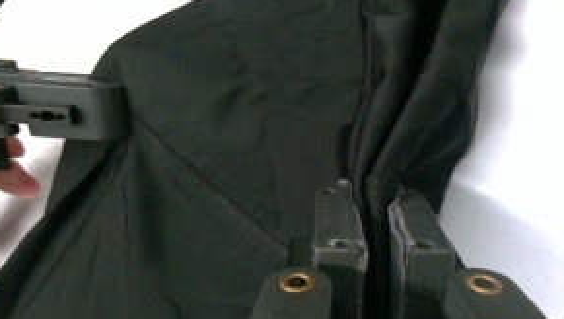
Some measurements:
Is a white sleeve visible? no
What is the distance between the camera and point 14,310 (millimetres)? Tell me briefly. That's 210 millimetres.
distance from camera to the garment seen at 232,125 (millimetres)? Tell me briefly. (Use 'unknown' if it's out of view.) Somewhere near 173 millimetres.
